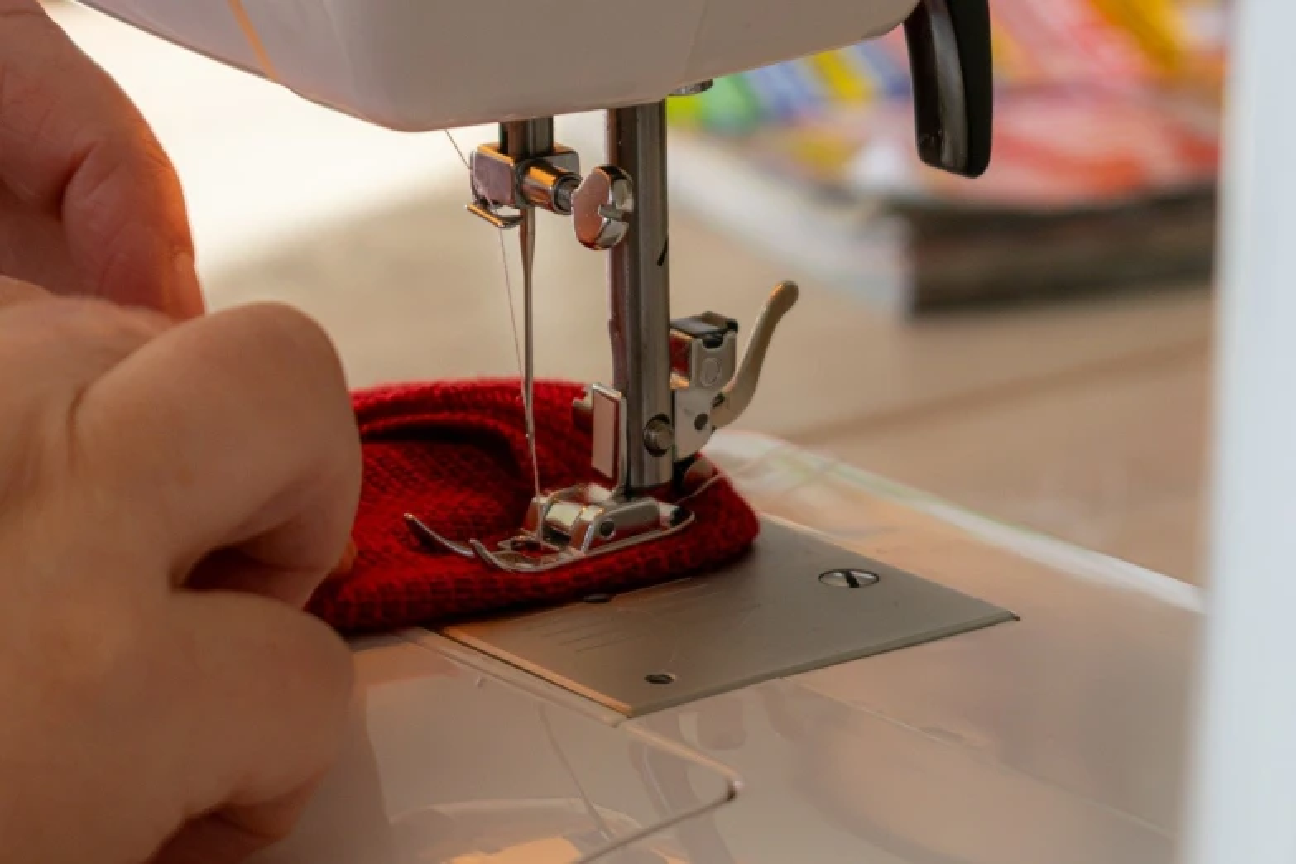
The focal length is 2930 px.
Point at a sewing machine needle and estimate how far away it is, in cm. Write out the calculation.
Location: (528, 336)
Opposite edges: (525, 207), (538, 495)
Size in pixels = sqrt((538 - 525)^2 + (495 - 207)^2) = 288 px
Real size ≈ 3.2 cm
Depth = focal length * real size / size in pixels = 2930 * 3.2 / 288 = 32.6 cm
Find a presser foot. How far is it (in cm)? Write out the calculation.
Location: (568, 530)
Opposite edges: (422, 540), (691, 513)
Size in pixels = sqrt((691 - 422)^2 + (540 - 513)^2) = 270 px
Real size ≈ 3.1 cm
Depth = focal length * real size / size in pixels = 2930 * 3.1 / 270 = 33.6 cm
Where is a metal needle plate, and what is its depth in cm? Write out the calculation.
Location: (732, 626)
Opposite edges: (449, 636), (1005, 611)
Size in pixels = sqrt((1005 - 449)^2 + (636 - 611)^2) = 557 px
Real size ≈ 6.3 cm
Depth = focal length * real size / size in pixels = 2930 * 6.3 / 557 = 33.1 cm
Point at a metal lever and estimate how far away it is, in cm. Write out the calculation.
Location: (753, 356)
Opposite edges: (719, 427), (790, 282)
Size in pixels = sqrt((790 - 719)^2 + (427 - 282)^2) = 161 px
Real size ≈ 2.0 cm
Depth = focal length * real size / size in pixels = 2930 * 2.0 / 161 = 36.4 cm
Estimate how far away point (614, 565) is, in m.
0.338
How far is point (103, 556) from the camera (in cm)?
25.5
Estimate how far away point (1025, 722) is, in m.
0.308
